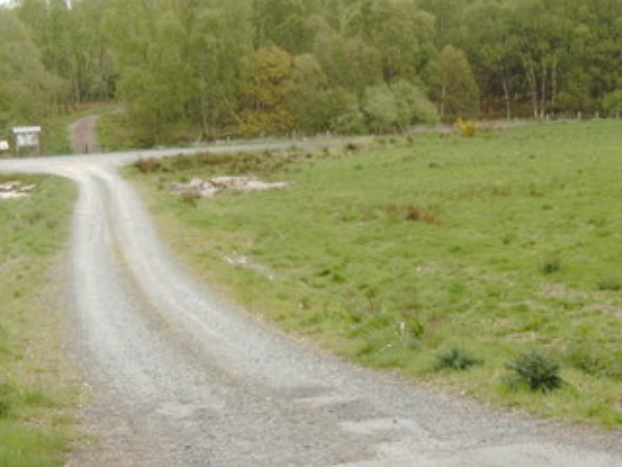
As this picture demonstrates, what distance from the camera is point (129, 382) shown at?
14393 millimetres

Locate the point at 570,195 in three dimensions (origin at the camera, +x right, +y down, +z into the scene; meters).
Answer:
(9.57, -1.39, 31.28)

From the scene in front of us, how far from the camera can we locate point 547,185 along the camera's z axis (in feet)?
113

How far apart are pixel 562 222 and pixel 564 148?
87.6 ft

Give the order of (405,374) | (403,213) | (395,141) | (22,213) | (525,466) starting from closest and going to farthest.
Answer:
(525,466) < (405,374) < (403,213) < (22,213) < (395,141)

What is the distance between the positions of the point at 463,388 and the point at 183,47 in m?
69.8

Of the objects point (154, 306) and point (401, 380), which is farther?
point (154, 306)

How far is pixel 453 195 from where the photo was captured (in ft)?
113

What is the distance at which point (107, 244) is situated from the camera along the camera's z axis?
98.8 ft

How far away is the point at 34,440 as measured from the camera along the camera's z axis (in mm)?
10413

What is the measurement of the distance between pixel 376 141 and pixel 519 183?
29804mm

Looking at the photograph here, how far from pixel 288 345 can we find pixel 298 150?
44.5 meters

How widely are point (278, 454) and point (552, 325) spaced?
286 inches

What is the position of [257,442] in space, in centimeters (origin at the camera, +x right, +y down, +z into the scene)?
(-61, 244, 1052)

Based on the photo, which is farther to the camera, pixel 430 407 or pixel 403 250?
pixel 403 250

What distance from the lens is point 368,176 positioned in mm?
44443

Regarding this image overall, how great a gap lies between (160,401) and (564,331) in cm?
690

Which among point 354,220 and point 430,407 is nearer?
point 430,407

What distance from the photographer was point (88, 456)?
414 inches

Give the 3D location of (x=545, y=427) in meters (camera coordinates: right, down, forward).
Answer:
(2.73, 2.24, 10.12)

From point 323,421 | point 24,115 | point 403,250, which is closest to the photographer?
point 323,421

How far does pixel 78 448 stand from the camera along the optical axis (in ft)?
35.6

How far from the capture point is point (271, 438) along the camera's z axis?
10.7 m
